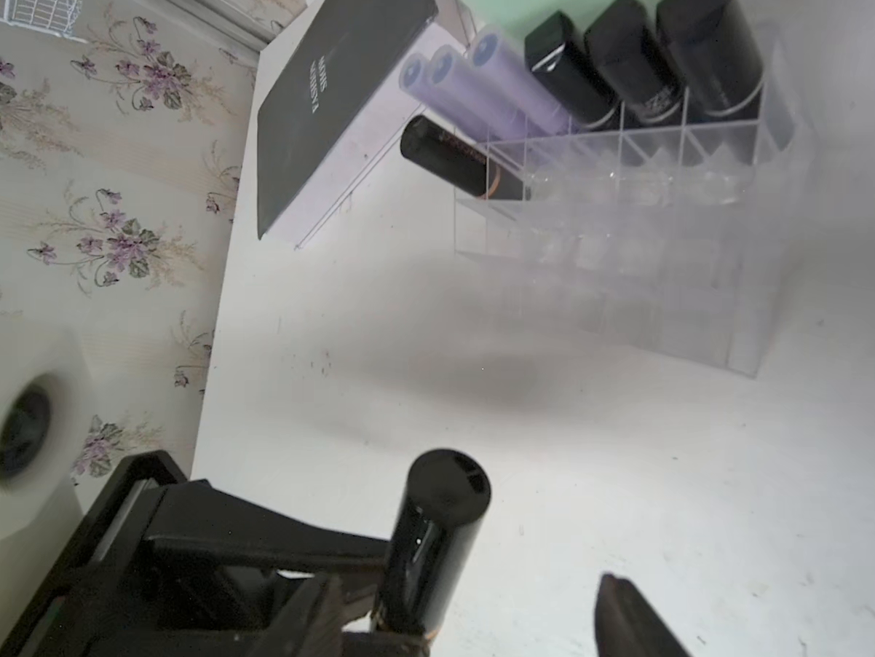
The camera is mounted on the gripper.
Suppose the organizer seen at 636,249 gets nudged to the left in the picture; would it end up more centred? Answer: yes
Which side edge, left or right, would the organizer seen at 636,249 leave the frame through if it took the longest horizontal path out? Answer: left
